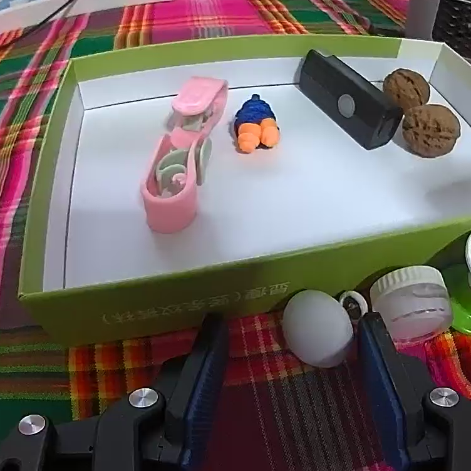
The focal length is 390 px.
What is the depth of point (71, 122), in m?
0.167
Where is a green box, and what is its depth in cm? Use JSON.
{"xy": [279, 230], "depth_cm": 15.7}
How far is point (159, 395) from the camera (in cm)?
7.8
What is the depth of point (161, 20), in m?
0.290
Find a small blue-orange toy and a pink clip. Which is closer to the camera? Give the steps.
Small blue-orange toy: at (255, 126), depth ~ 17.9 cm
Pink clip: at (175, 176), depth ~ 14.5 cm
Compare the depths: 14.5 < 17.9
Closer to the camera: pink clip
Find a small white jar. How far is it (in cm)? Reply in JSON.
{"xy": [411, 301], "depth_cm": 11.7}
